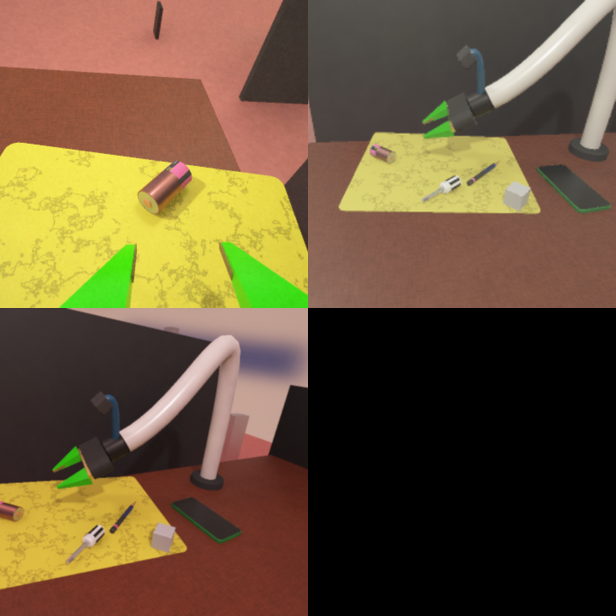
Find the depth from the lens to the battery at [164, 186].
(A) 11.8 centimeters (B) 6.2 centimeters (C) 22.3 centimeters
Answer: C
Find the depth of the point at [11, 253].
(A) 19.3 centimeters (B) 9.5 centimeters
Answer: A
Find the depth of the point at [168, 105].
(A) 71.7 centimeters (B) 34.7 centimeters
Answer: B
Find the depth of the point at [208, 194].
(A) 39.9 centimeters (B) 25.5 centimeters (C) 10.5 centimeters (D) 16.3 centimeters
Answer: B
